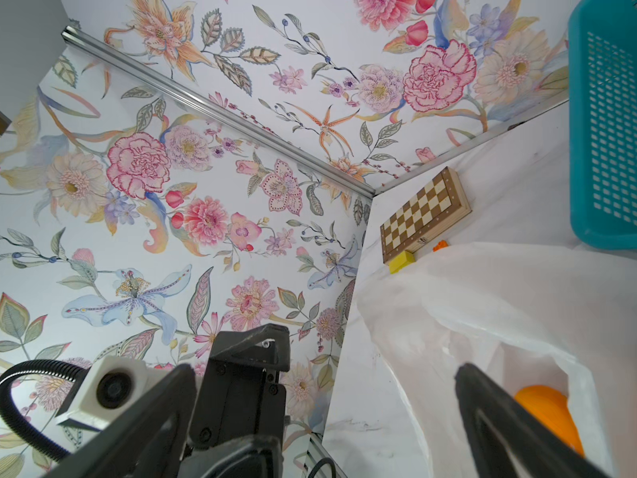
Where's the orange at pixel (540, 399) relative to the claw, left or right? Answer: right
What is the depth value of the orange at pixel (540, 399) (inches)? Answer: 12.2 in
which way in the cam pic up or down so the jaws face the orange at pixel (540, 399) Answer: down
